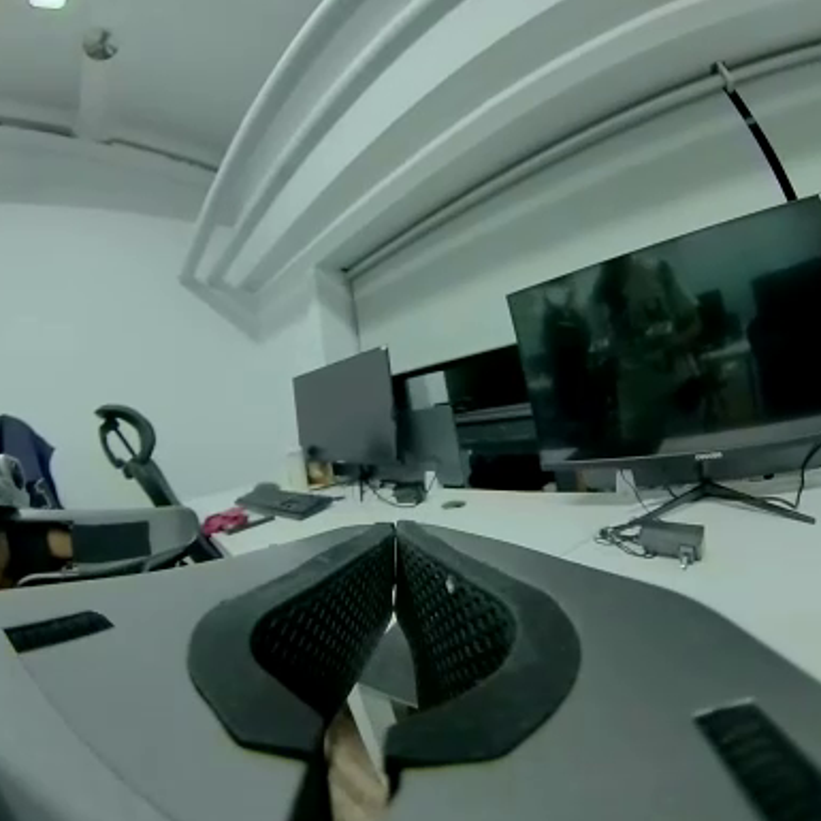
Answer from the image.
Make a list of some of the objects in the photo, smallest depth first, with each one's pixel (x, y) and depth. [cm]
- black office chair: [139, 465], 55.8 cm
- red cloth: [229, 519], 81.5 cm
- black keyboard: [269, 500], 98.9 cm
- large black monitor: [346, 412], 107.1 cm

